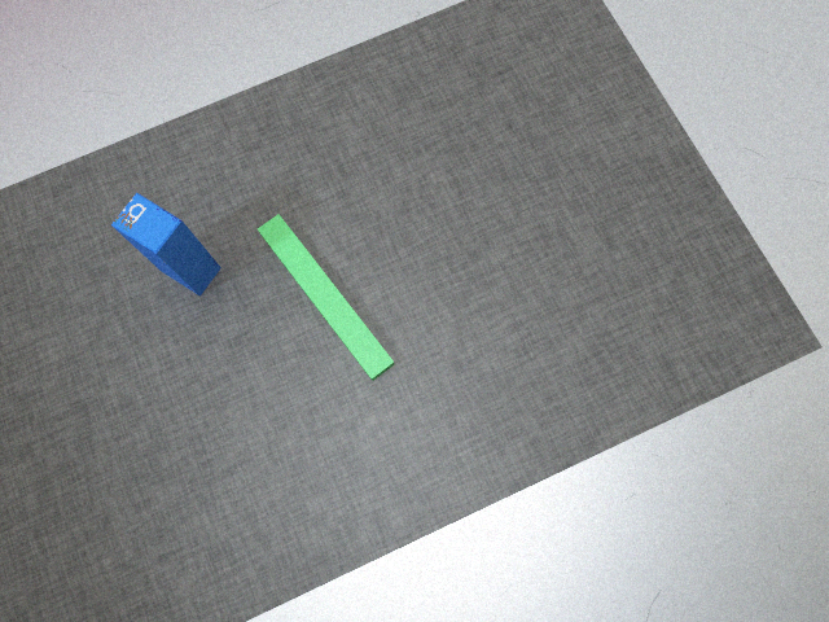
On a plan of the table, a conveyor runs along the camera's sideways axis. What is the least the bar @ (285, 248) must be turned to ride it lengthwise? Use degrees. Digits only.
53
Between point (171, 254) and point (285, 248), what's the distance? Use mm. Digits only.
72
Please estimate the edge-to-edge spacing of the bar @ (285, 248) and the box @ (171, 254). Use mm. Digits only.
29
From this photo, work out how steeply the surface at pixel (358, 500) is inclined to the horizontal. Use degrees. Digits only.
0
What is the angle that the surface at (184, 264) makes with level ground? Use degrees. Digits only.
90
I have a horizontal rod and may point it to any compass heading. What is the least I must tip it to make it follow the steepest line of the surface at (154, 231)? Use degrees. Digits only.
0
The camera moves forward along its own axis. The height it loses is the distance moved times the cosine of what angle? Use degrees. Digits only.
16
